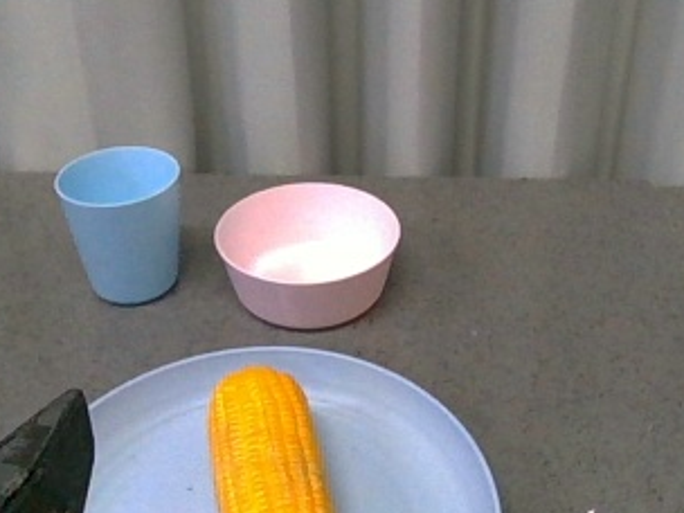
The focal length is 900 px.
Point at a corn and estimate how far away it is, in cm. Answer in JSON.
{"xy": [273, 502], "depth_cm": 38.2}
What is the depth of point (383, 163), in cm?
75.7
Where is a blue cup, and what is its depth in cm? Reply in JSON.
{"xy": [129, 176], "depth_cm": 60.2}
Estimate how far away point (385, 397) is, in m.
0.48
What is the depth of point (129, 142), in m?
0.72
